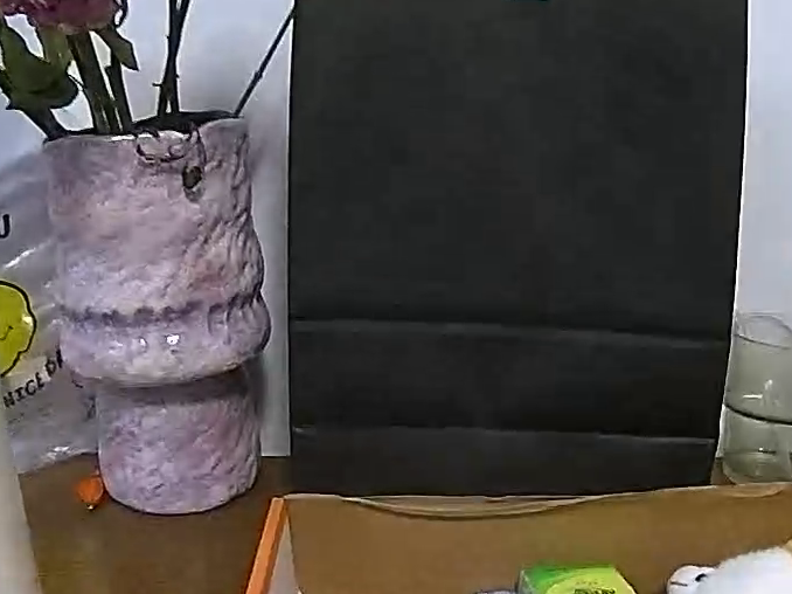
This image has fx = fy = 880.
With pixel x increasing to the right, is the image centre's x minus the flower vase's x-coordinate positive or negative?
positive
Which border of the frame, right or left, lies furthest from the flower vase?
right
